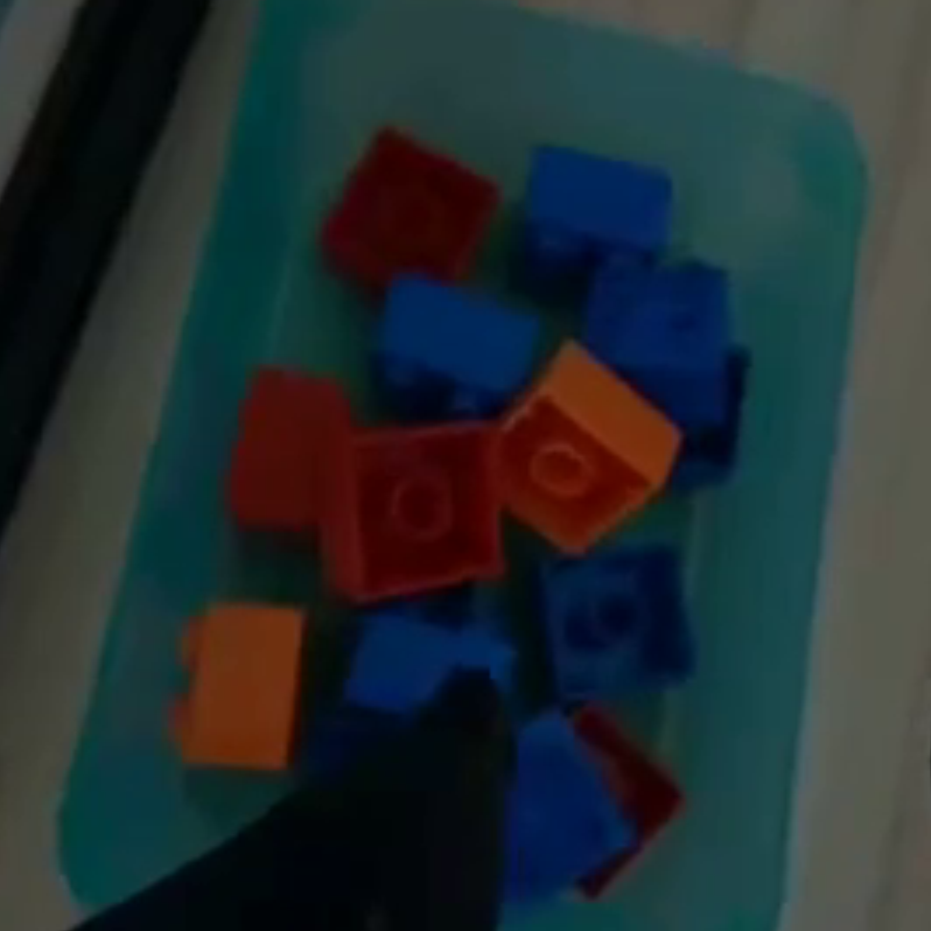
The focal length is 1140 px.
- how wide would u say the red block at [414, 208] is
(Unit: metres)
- 0.032 m
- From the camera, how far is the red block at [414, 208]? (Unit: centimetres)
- 25.8 cm
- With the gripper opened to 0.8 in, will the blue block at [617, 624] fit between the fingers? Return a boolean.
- false
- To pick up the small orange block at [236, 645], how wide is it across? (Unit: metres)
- 0.020 m
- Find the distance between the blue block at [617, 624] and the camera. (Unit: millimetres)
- 253 mm
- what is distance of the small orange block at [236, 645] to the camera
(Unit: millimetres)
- 224 mm
